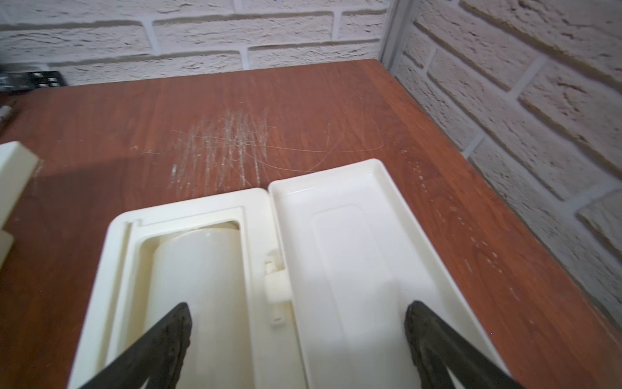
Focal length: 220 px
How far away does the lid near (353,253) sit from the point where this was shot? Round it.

about 13 cm

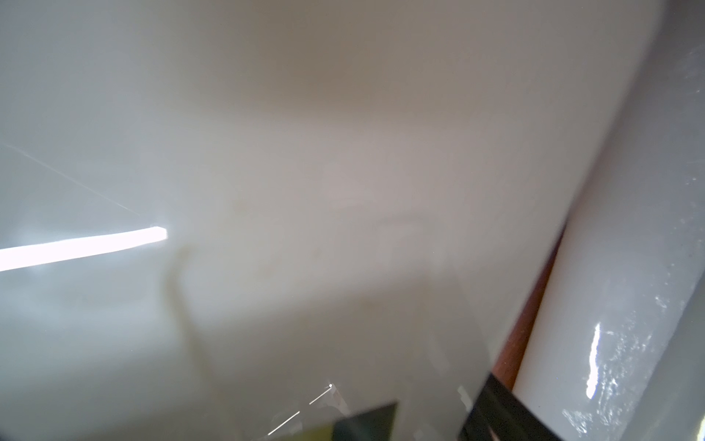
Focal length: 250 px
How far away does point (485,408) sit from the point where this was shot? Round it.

about 7 cm

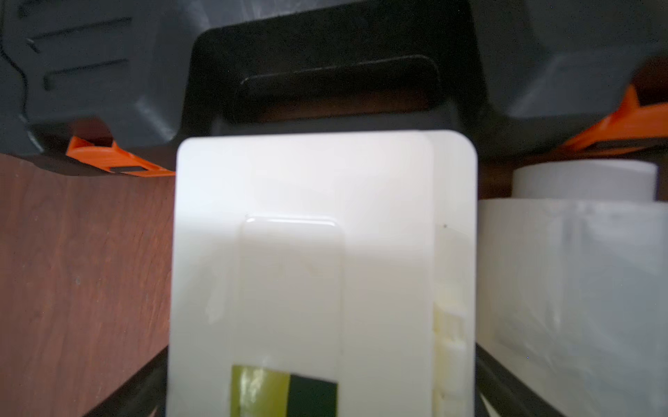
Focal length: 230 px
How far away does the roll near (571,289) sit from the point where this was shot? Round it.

about 8 cm

